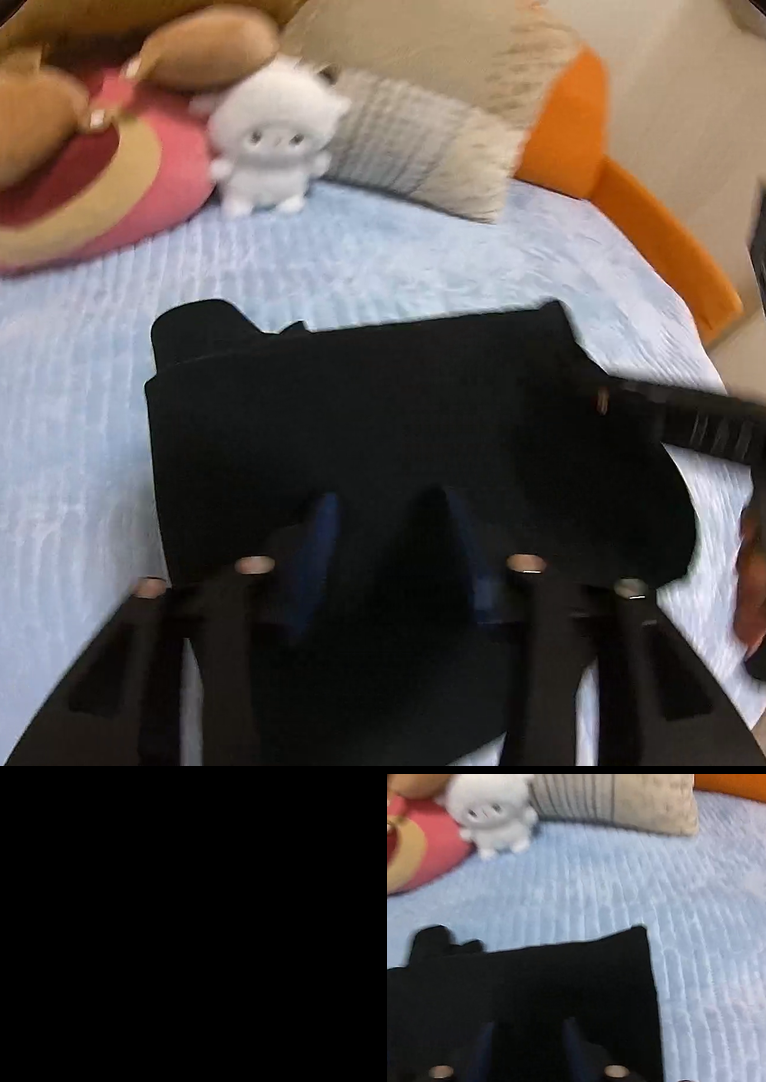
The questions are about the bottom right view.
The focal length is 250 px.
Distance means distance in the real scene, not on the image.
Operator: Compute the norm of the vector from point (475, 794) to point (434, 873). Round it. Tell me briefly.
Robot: Approximately 16 centimetres.
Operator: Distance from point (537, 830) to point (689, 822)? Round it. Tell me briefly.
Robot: 26 centimetres
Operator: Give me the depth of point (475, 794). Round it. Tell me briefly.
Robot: Around 28 centimetres.
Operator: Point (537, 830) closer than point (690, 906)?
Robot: Nope.
